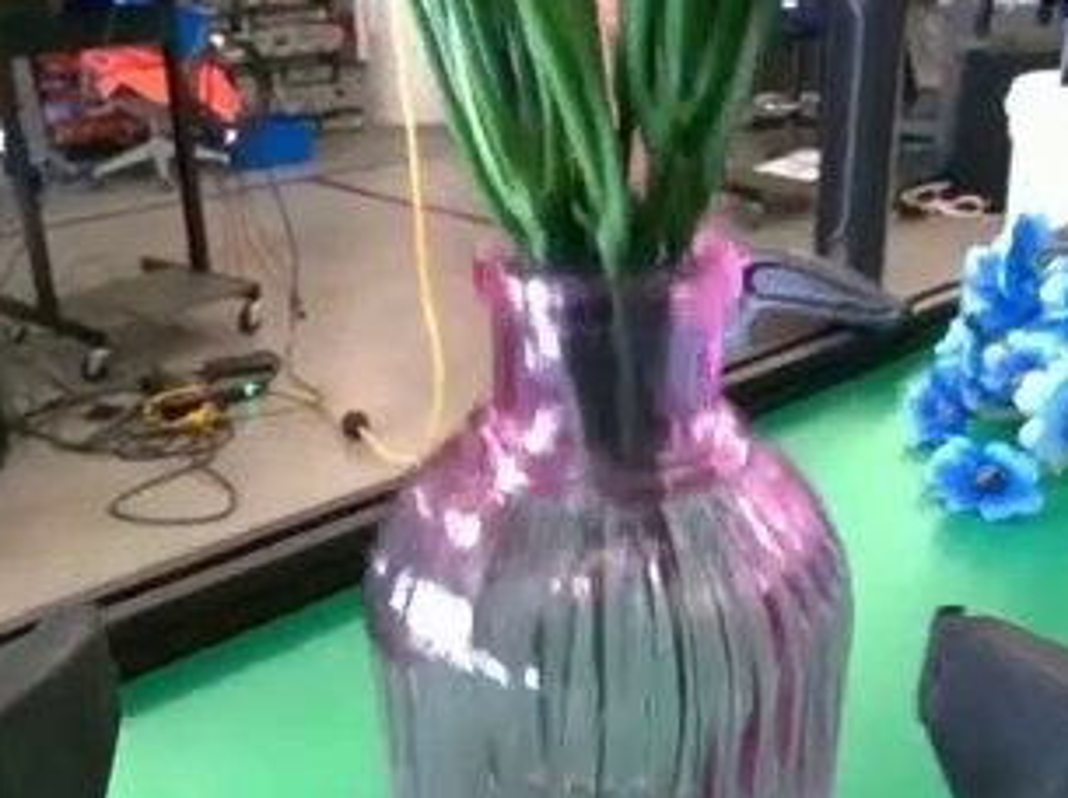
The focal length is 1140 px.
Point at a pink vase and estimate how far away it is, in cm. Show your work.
Location: (607, 607)
Opposite edges: (379, 661), (842, 661)
Span in the image = 842 - 379 = 463 px
True span ≈ 5.6 cm
Distance = focal length · true span / span in the image = 1140 · 5.6 / 463 = 13.8 cm
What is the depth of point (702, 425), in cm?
13.1
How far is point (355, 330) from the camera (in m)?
3.284
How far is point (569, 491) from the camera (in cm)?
12.7
